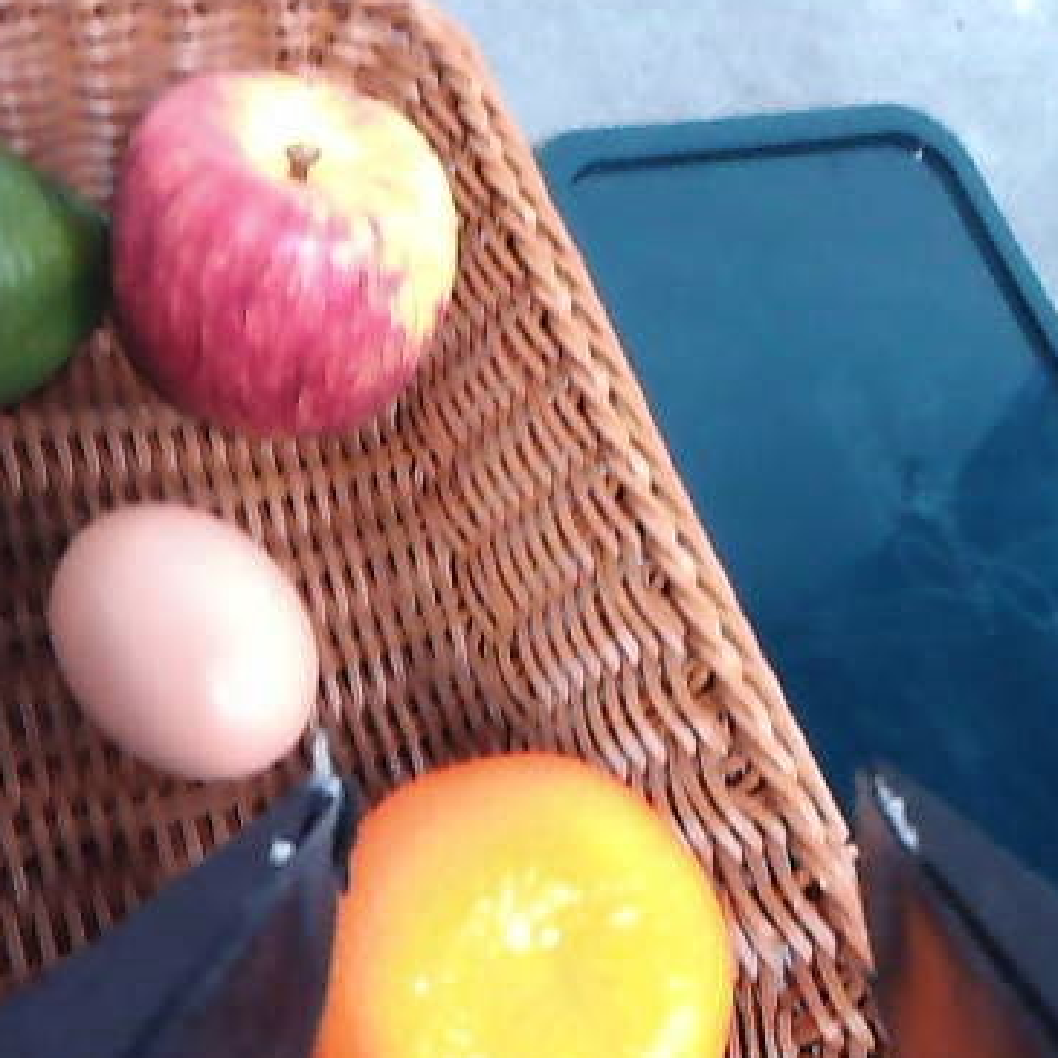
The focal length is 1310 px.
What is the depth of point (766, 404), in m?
0.377
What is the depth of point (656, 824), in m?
0.240
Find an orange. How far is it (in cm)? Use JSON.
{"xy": [529, 1001], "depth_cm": 21.3}
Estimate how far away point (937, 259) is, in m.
0.430
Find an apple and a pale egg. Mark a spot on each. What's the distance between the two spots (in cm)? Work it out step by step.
Apple: at (282, 207), depth ≈ 25.5 cm
Pale egg: at (181, 633), depth ≈ 24.2 cm
Difference across the image ≈ 8.2 cm
Depth difference = 25.5 − 24.2 = 1.3 cm
Straight-line distance = √(difference across the image² + depth difference²) = √(8.2² + 1.3²) = 8.3 cm
